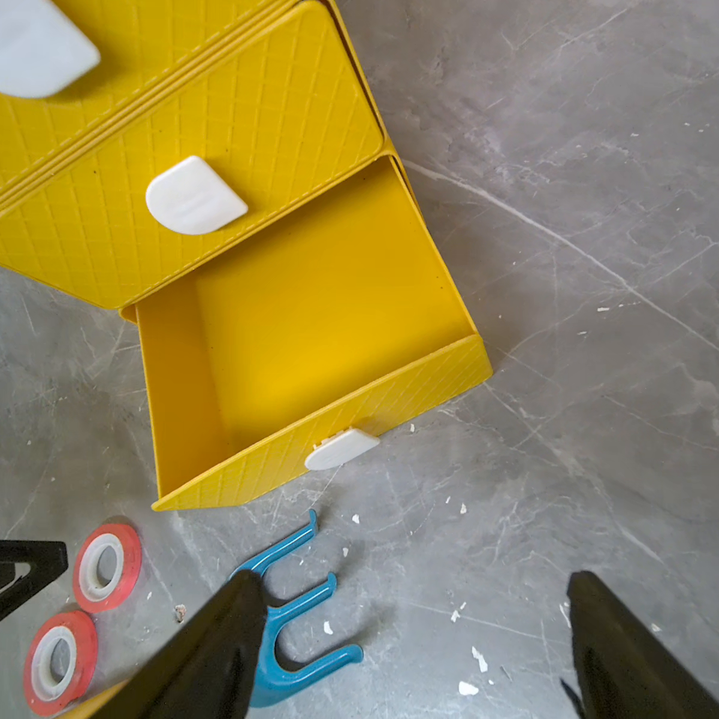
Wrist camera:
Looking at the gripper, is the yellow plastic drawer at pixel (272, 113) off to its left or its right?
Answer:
left
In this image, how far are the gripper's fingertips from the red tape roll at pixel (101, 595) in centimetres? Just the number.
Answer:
28.8
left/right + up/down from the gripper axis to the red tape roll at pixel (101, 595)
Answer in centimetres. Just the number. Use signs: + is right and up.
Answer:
[-20.8, -16.4]
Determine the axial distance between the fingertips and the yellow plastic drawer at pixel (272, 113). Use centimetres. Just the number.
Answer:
14.0
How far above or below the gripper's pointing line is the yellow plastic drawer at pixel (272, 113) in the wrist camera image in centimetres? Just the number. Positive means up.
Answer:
+10.0
